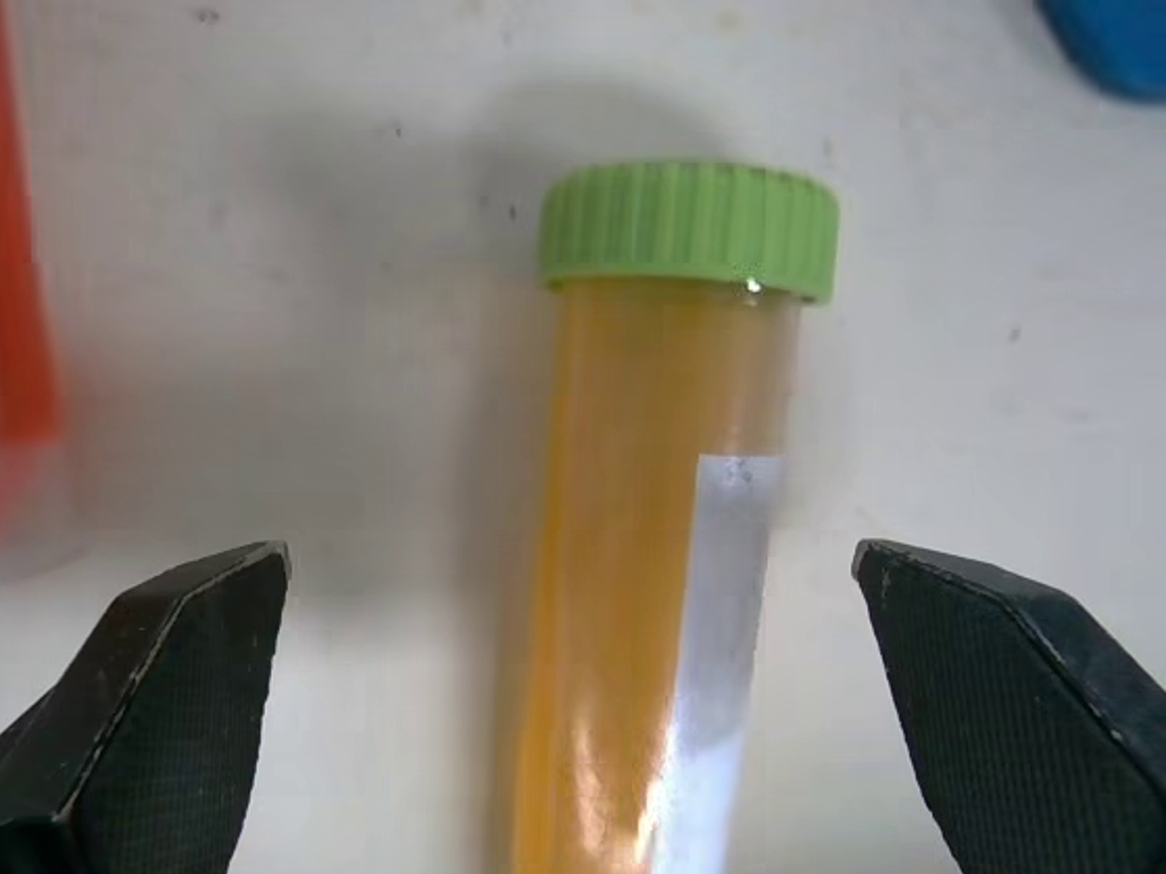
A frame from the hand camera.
Question: Looking at this photo, what's the depth of the green cap at [699, 220], in centimetres? Number only.
Answer: 9.1

Question: To grasp the green cap at [699, 220], what opening width is needed, in centimetres? Number only.
Answer: 1.3

